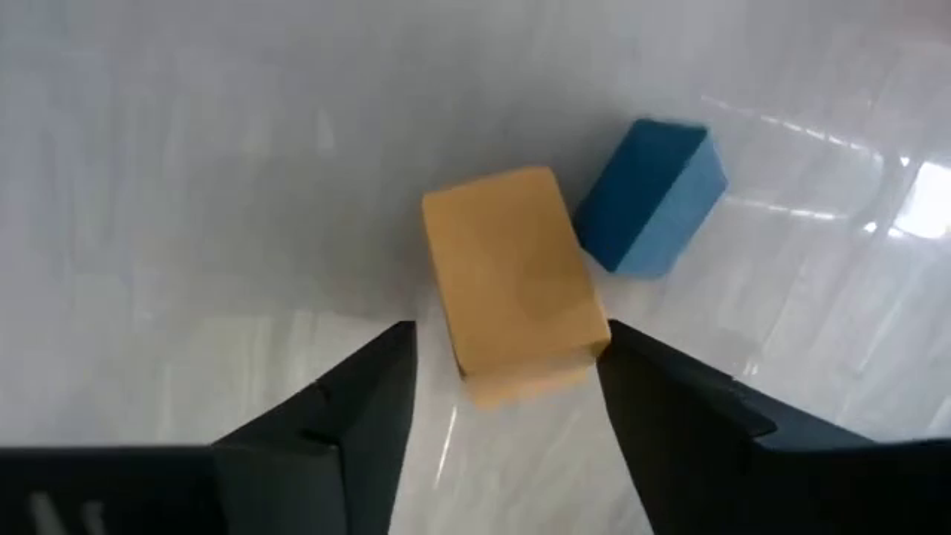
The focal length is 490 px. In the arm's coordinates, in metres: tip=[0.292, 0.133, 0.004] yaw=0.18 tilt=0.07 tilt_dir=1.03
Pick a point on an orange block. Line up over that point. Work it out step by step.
Orange block: at (511, 283)
Spot straight below the gripper: (519, 346)
Error right in the image ≈ -0.004 m
Error up in the image ≈ 0.021 m
Image right, in the arm's axes = (cos(yaw), sin(yaw)) = (cos(0.18), sin(0.18)) = (0.984, 0.179)
Image up, in the arm's axes = (-sin(yaw), cos(yaw)) = (-0.179, 0.984)
Move = error right × image right + error up × image up = -0.004 × (0.984, 0.179) + 0.021 × (-0.179, 0.984) = (-0.008, 0.020) m
Target = tip + move = (0.292, 0.133) + (-0.008, 0.020) = (0.284, 0.153) m
Length of the move = √((-0.008)² + 0.020²) = 0.022 m
Already lined up (within 0.02 m)? 0.022 ≥ 0.02, so no
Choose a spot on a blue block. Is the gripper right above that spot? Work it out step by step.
Blue block: at (651, 196)
Spot straight below the gripper: (519, 346)
Error right in the image ≈ 0.025 m
Error up in the image ≈ 0.035 m
Image right, in the arm's axes = (cos(yaw), sin(yaw)) = (cos(0.18), sin(0.18)) = (0.984, 0.179)
Image up, in the arm's axes = (-sin(yaw), cos(yaw)) = (-0.179, 0.984)
Move = error right × image right + error up × image up = 0.025 × (0.984, 0.179) + 0.035 × (-0.179, 0.984) = (0.018, 0.039) m
Target = tip + move = (0.292, 0.133) + (0.018, 0.039) = (0.310, 0.172) m
Length of the move = √(0.018² + 0.039²) = 0.043 m
Lined up (within 0.02 m)? 0.043 ≥ 0.02, so no
